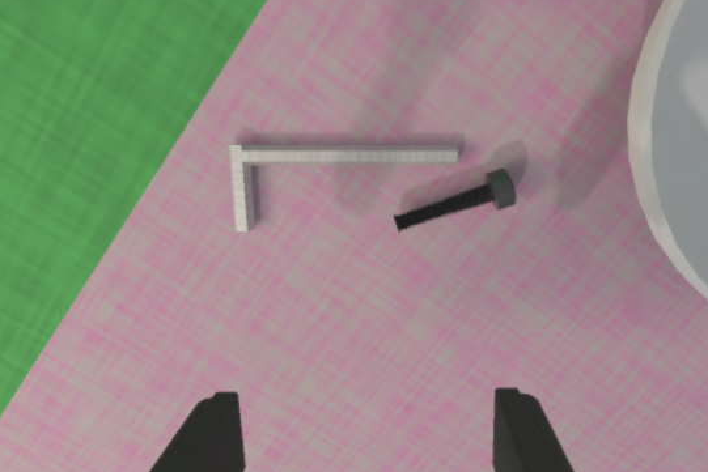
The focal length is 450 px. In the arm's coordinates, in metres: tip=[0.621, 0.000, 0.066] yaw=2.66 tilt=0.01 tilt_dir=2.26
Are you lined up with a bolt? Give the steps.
Bolt: pixel (491, 191)
Going straight down, the gripper lands at: (375, 324)
Error right in the picture ≈ 0.045 m
Error up in the picture ≈ 0.058 m
Picture right, in the arm's axes = (cos(yaw), sin(yaw)) = (cos(2.66), sin(2.66)) = (-0.886, 0.463)
Picture up, in the arm's axes = (-sin(yaw), cos(yaw)) = (-0.463, -0.886)
Move = error right * picture right + error up * picture up = 0.045 * (-0.886, 0.463) + 0.058 * (-0.463, -0.886) = (-0.067, -0.031) m
New position = tip + move = (0.621, 0.000) + (-0.067, -0.031) = (0.554, -0.031) m
Length of the move = sqrt((-0.067)^2 + (-0.031)^2) = 0.074 m
Lined up (within 0.02 m)? 0.074 >= 0.02, so no
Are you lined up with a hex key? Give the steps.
Hex key: pixel (321, 157)
Going straight down, the gripper lands at: (375, 324)
Error right in the picture ≈ -0.018 m
Error up in the picture ≈ 0.072 m
Picture right, in the arm's axes = (cos(yaw), sin(yaw)) = (cos(2.66), sin(2.66)) = (-0.886, 0.463)
Picture up, in the arm's axes = (-sin(yaw), cos(yaw)) = (-0.463, -0.886)
Move = error right * picture right + error up * picture up = -0.018 * (-0.886, 0.463) + 0.072 * (-0.463, -0.886) = (-0.017, -0.072) m
New position = tip + move = (0.621, 0.000) + (-0.017, -0.072) = (0.604, -0.072) m
Length of the move = sqrt((-0.017)^2 + (-0.072)^2) = 0.074 m
Lined up (within 0.02 m)? 0.074 >= 0.02, so no
